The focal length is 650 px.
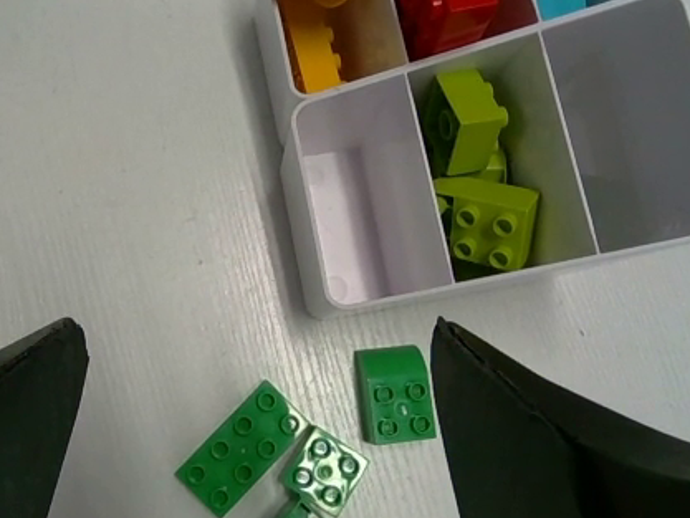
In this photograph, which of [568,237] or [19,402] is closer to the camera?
[19,402]

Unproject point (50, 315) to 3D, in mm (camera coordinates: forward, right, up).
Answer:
(317, -150, -29)

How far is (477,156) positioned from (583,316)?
0.443ft

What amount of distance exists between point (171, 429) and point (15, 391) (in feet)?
0.727

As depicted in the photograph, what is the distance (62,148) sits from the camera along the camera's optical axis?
0.336 meters

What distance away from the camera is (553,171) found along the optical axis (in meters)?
0.273

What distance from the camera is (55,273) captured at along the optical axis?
0.322 m

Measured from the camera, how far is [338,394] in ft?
1.106

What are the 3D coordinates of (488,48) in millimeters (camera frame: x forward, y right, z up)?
(272, 59, 86)

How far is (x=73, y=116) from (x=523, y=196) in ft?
0.775

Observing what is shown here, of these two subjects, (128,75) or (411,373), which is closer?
(411,373)

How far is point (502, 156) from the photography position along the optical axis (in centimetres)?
30.1

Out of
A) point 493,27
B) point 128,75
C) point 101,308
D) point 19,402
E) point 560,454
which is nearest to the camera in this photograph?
point 560,454

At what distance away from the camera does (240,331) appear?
334 millimetres

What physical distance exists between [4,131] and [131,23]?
0.306 feet

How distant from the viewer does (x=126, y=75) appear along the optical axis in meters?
0.352

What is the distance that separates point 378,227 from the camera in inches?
13.85

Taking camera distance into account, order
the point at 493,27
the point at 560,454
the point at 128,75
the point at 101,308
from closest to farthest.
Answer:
the point at 560,454 < the point at 493,27 < the point at 101,308 < the point at 128,75

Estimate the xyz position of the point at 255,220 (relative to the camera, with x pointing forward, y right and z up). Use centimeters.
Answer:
(34.8, -4.9, 2.0)

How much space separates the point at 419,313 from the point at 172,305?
0.131 meters

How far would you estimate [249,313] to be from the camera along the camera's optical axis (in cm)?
33.7

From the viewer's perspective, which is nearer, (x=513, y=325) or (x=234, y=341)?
(x=234, y=341)

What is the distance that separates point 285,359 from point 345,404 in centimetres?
3.8
